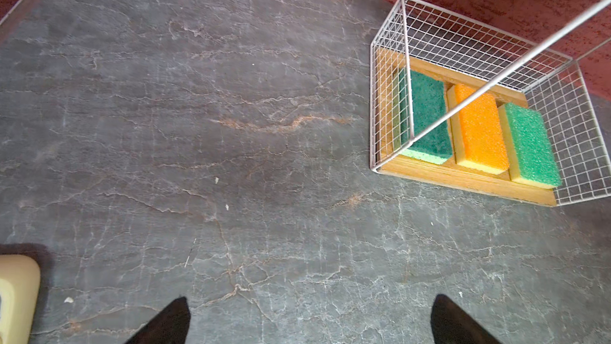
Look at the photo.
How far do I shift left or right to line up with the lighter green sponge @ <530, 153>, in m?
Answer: Right by 0.322 m
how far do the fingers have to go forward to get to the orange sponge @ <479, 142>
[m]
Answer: About 0.248 m
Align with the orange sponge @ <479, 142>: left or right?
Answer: Right
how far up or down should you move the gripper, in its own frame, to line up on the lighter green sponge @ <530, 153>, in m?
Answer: Down by 0.052 m
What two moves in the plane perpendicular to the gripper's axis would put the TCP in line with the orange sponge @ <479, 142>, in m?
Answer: Right by 0.232 m, then down by 0.031 m
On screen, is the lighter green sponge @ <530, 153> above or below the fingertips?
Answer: Above
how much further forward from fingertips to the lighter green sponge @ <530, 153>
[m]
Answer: About 0.261 m
